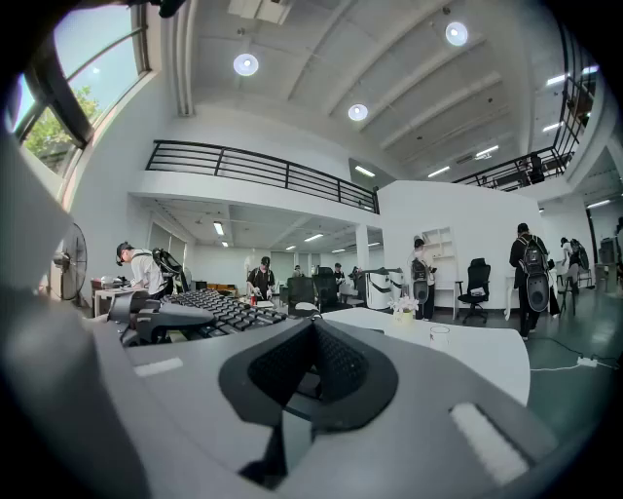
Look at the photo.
distance camera the spot at (215,210)
Use m.
=> about 2.90 m
The spot at (374,260): how much farther than the spot at (298,280), in m?
=> about 3.30 m
I'd like to know the distance between the spot at (215,210) and the spot at (437,265). Use m.
=> about 4.98 m
Is the camera more than 1.5 m away from the spot at (437,265)? (yes/no)
=> yes
